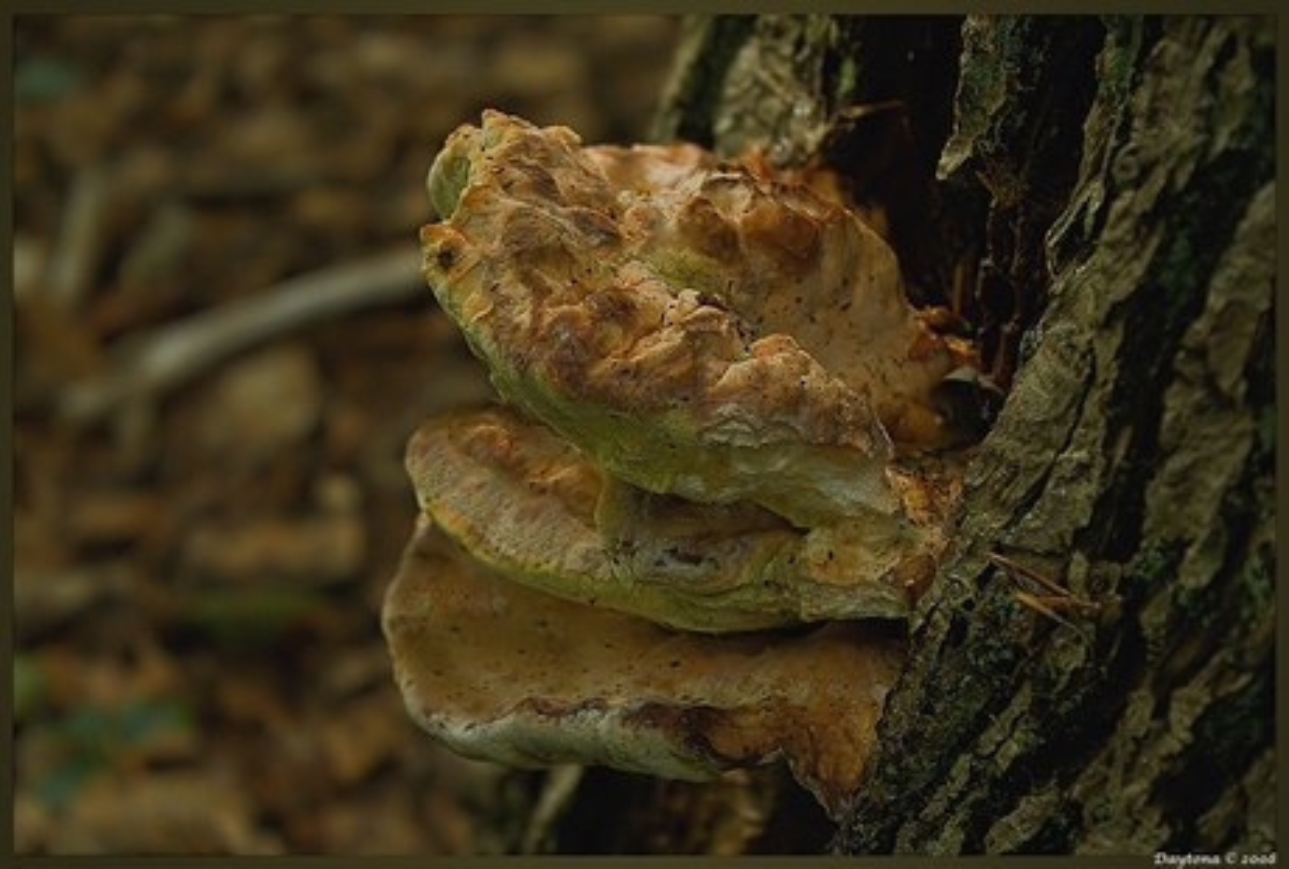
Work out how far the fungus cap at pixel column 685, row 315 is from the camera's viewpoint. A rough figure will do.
18 in

